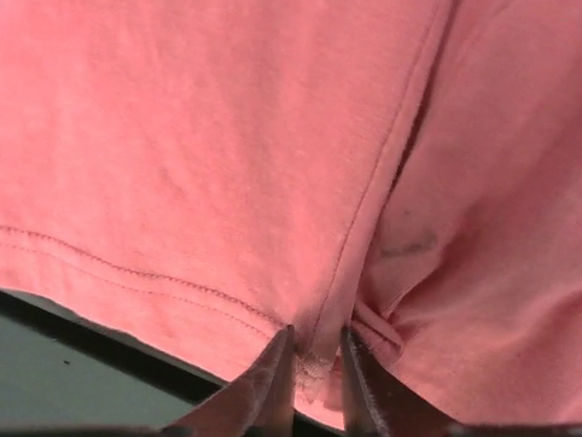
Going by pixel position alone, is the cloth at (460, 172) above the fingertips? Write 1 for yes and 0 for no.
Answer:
1
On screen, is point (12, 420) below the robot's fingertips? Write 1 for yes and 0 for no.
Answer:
1
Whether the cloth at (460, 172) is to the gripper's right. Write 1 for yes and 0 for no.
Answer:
1
